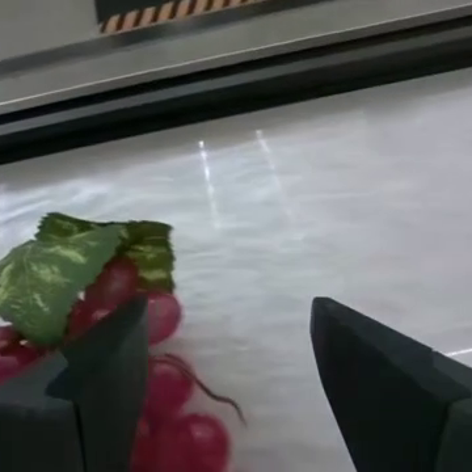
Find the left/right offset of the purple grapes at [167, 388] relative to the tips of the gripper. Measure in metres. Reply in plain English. For the fingers to line up with the purple grapes at [167, 388], the hand should shift 0.017 m left.
